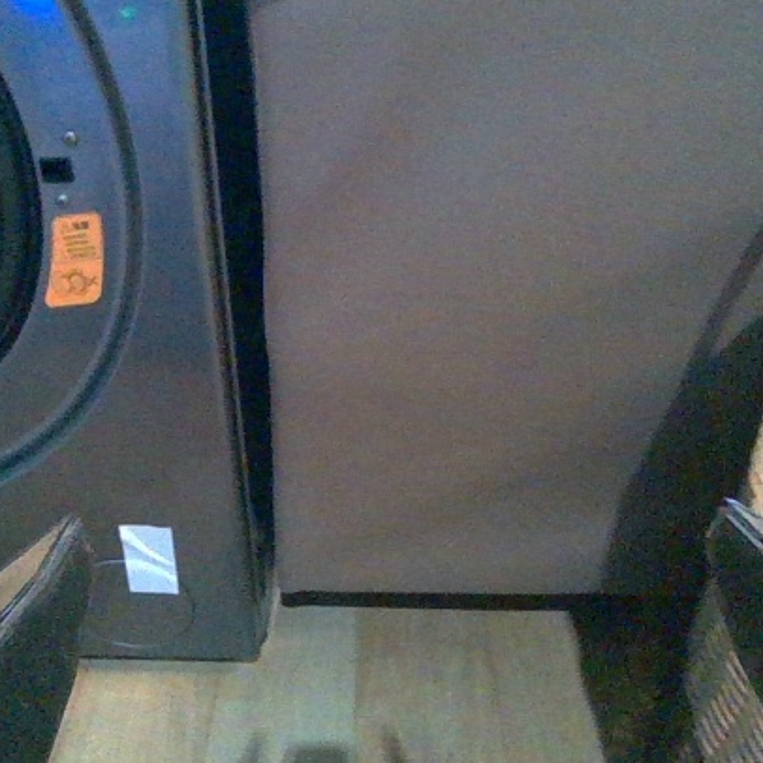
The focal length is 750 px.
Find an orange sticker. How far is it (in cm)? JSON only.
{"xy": [77, 265], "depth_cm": 40.2}
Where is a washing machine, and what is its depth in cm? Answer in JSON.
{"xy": [85, 391], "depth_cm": 44.7}
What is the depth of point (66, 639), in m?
0.091
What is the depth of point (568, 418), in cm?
43.9
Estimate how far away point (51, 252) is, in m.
0.400
